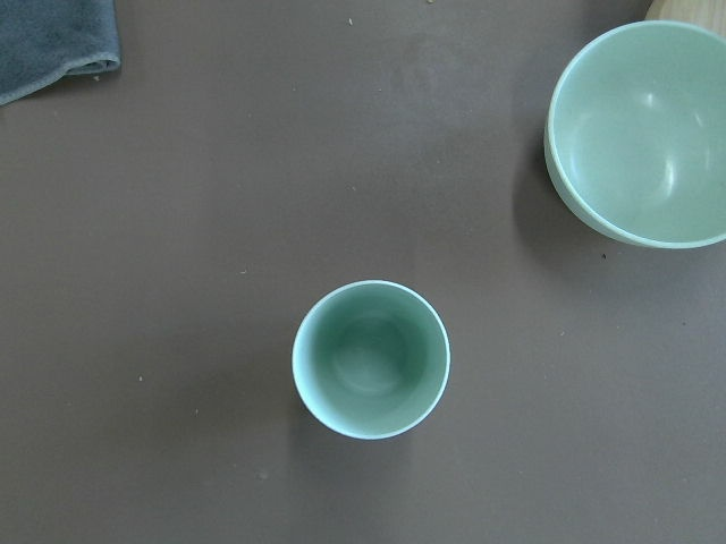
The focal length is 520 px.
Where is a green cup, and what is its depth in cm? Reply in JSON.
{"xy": [371, 356], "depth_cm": 33.4}
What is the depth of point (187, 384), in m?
0.337
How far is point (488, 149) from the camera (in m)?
0.353
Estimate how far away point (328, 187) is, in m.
0.351
